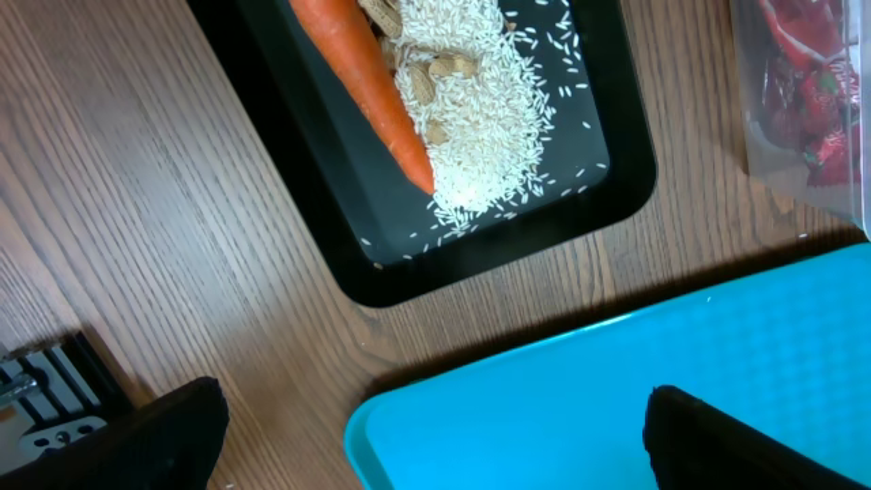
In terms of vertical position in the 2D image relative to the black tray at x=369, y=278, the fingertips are further down.
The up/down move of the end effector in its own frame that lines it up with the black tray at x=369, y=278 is 3 in down.
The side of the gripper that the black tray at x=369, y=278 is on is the left.
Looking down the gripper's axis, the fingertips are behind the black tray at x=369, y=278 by 7 in.
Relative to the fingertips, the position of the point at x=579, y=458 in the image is lower.
